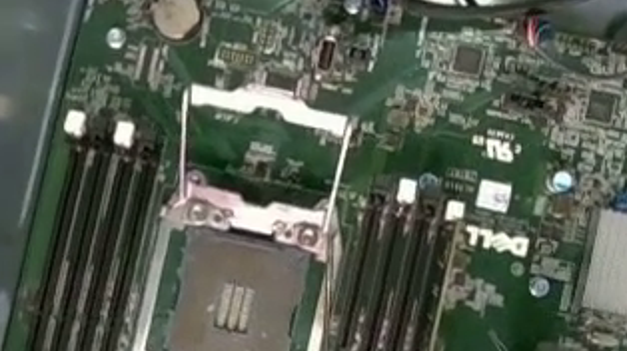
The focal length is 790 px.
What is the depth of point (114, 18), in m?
0.334
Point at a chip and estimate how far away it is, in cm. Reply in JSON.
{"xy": [238, 282], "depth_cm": 32.4}
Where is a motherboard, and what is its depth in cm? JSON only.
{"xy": [324, 200], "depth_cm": 32.7}
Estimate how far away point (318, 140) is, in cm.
33.0
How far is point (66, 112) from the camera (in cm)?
33.2
